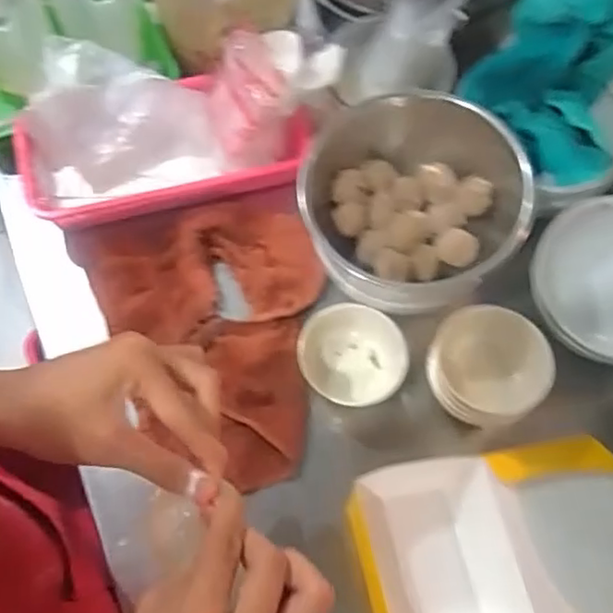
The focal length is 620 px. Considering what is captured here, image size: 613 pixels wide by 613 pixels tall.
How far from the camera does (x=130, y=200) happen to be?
61.5cm

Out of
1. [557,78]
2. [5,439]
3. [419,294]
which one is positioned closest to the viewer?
[5,439]

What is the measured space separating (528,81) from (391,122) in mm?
145

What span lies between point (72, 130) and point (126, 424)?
1.375ft

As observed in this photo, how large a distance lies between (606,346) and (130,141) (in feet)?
1.696

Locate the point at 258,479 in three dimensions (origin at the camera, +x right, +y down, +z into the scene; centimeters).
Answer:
(-4.2, 15.1, 54.2)

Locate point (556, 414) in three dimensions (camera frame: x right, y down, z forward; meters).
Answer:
(0.250, 0.108, 0.624)

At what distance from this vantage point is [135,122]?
646 mm

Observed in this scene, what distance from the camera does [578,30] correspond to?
0.582m

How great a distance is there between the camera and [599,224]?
58.6 centimetres

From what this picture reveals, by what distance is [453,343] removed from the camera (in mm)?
530

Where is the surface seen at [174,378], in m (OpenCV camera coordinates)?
(-0.076, 0.041, 0.356)

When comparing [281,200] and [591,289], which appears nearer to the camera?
[591,289]

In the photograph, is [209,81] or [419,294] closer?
[419,294]

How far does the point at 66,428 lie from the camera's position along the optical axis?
0.330 metres

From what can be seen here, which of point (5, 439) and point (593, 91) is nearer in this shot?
point (5, 439)

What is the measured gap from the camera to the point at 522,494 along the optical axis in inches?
20.11

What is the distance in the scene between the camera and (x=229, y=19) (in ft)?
2.154

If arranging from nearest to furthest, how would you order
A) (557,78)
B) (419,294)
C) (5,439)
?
(5,439) < (419,294) < (557,78)

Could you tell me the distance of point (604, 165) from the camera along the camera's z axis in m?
0.597

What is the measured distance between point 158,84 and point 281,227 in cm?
19.1

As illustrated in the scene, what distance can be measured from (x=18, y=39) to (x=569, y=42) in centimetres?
54.0

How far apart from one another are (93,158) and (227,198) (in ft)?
0.476
